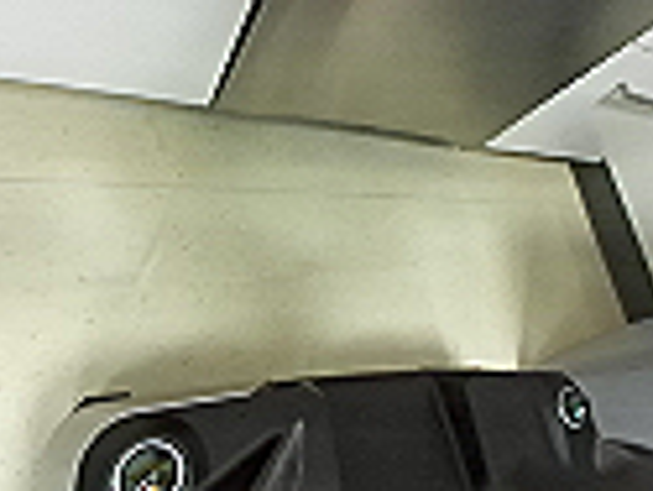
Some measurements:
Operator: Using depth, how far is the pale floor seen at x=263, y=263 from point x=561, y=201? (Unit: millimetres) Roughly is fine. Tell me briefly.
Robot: About 933 mm apart.
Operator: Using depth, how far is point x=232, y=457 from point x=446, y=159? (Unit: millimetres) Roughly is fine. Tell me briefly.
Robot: About 892 mm apart.
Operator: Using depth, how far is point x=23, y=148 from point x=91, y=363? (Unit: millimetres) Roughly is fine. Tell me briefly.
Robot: About 329 mm apart.
